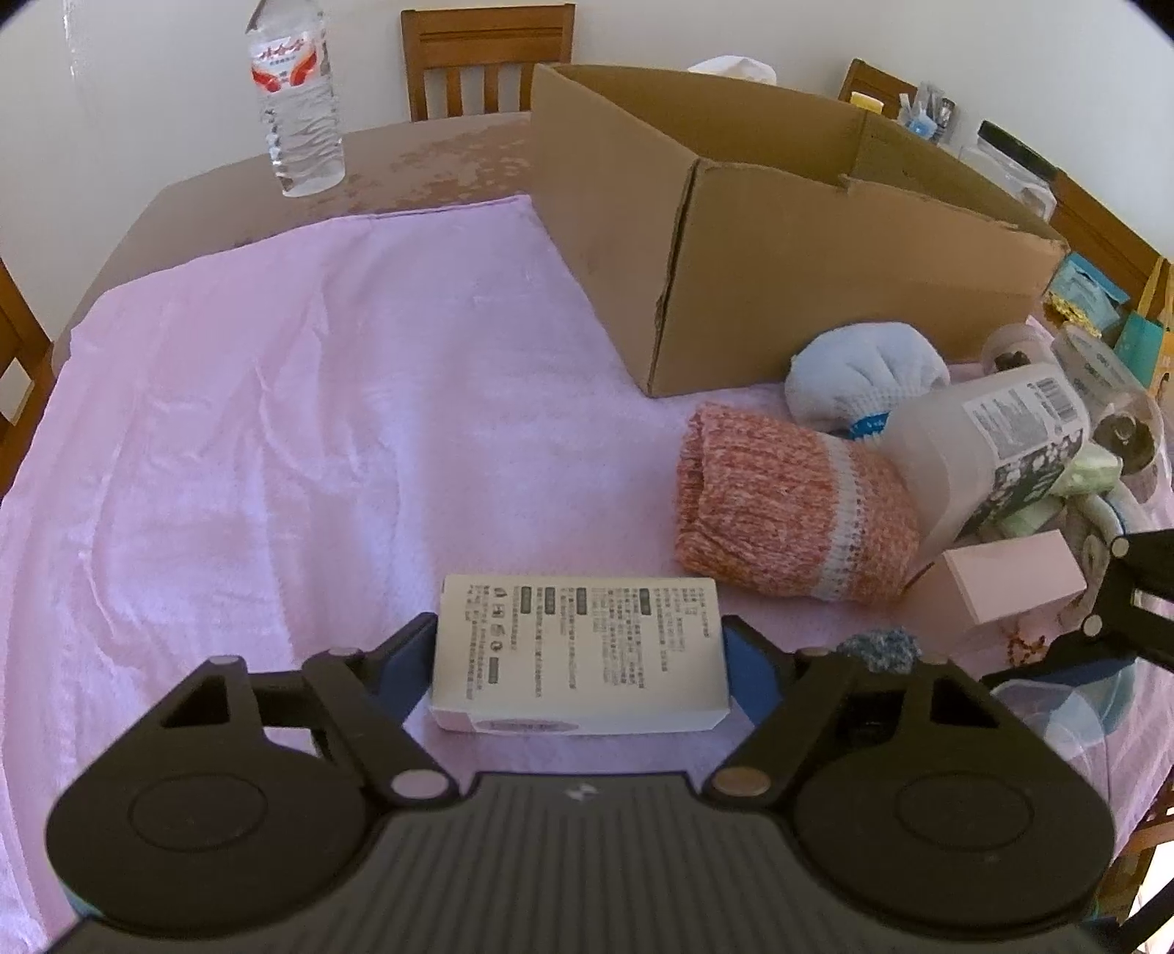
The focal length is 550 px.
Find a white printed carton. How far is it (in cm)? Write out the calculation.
Location: (579, 646)
Endpoints: (435, 653), (725, 657)
Size in pixels = √((725 − 435)² + (657 − 653)²) = 290 px
True size ≈ 6.9 cm
Depth = focal length × true size ÷ size in pixels = 550 × 6.9 ÷ 290 = 13.1 cm
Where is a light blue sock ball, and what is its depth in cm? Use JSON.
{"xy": [866, 374], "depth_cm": 19.5}
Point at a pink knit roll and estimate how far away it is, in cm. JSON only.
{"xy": [793, 500], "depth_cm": 15.3}
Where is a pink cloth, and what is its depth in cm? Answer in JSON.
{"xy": [293, 439], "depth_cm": 18.7}
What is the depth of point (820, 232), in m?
0.164
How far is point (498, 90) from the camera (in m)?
0.937
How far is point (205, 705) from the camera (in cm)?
7.0
